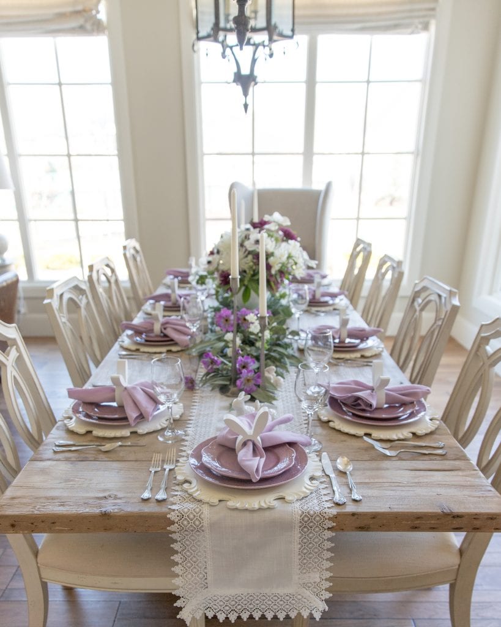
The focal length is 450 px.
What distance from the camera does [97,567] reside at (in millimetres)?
1042

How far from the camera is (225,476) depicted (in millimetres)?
907

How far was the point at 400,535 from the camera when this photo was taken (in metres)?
1.10

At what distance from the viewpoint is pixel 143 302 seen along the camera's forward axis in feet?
7.75

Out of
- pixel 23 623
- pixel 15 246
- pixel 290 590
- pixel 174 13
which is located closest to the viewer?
pixel 290 590

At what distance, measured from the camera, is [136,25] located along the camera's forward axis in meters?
3.01

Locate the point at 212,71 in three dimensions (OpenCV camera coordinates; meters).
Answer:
(-0.27, -1.71, 3.22)

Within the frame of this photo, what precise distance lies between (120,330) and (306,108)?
2.20 metres

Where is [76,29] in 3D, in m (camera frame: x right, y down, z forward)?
(-1.16, -1.88, 3.02)

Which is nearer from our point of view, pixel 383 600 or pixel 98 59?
pixel 383 600

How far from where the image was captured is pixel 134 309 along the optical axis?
11.6ft

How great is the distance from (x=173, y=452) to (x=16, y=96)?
329 cm

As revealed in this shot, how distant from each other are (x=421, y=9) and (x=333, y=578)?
11.0ft

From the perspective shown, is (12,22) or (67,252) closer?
(12,22)

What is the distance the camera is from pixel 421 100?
3.23 metres

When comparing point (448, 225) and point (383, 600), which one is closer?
point (383, 600)

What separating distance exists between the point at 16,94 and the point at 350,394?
3358mm

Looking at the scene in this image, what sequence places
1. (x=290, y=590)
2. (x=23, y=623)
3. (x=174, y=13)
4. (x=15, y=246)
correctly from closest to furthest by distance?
(x=290, y=590) < (x=23, y=623) < (x=174, y=13) < (x=15, y=246)

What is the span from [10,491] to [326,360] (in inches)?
33.1

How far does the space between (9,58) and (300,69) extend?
80.6 inches

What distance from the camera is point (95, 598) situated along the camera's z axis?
145cm

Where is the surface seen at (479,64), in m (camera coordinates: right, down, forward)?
(1.55, -1.68, 3.07)

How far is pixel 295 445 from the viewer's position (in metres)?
1.01
